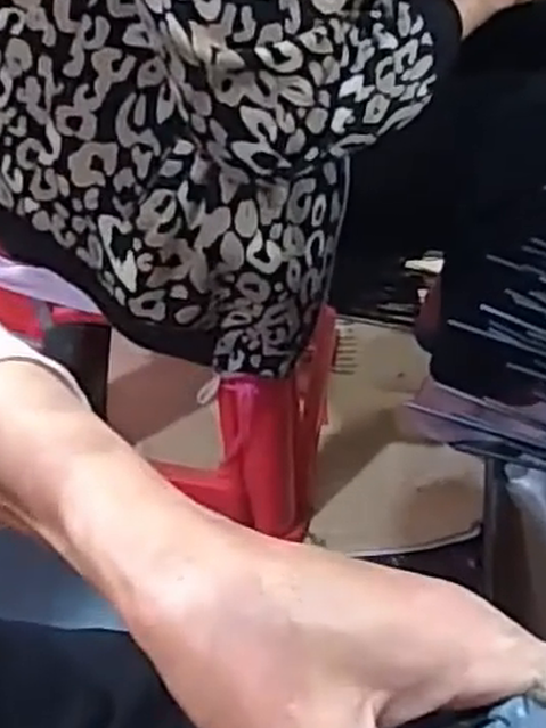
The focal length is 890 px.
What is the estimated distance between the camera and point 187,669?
22.1 cm

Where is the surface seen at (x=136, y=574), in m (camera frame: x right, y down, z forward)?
(-0.034, 0.054, 0.234)

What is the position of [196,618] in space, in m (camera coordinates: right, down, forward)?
(-0.018, 0.063, 0.223)

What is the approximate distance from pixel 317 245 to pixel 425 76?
0.525ft

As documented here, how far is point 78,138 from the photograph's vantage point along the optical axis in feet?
2.162

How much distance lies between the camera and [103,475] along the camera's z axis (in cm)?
25.8

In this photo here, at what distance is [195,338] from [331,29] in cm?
33.0

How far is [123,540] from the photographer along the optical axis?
0.242 meters

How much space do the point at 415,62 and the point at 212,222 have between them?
0.185 meters

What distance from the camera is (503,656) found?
0.683 feet

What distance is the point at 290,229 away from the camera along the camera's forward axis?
68.8 cm

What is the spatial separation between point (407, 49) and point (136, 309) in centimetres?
29.4

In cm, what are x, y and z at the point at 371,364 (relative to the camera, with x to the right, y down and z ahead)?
(14.9, 0.1, 132.5)

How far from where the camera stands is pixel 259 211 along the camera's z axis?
26.68 inches

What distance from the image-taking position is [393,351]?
1325 mm

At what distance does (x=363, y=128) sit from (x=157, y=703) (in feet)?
1.235

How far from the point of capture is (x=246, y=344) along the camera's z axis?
78.6cm
